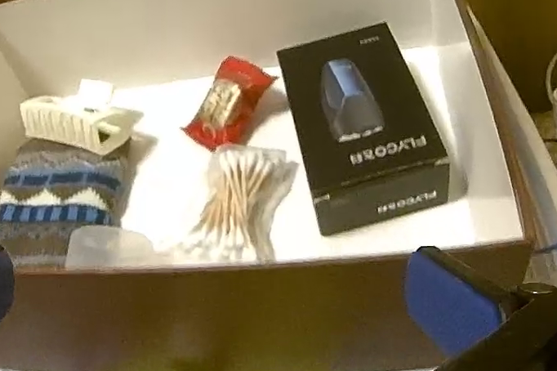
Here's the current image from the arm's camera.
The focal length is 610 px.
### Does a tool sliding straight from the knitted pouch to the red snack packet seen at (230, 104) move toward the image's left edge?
no

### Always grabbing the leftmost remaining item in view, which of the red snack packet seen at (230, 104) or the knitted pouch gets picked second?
the red snack packet

